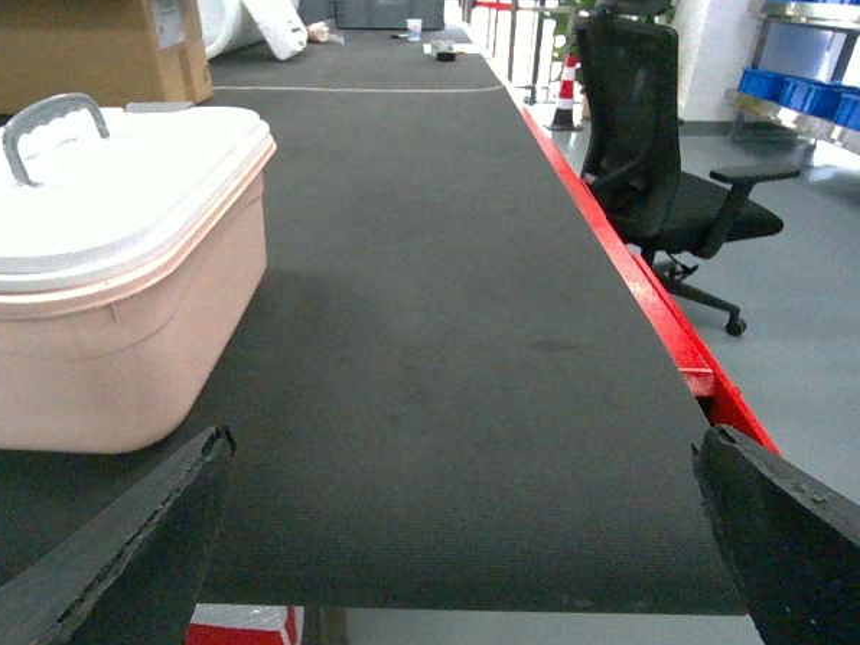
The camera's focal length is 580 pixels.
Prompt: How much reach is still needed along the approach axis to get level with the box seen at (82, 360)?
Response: The box seen at (82, 360): 18.4 centimetres.

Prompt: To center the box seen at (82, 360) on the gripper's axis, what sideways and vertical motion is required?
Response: Shift 19.1 centimetres to the left and 11.2 centimetres down.

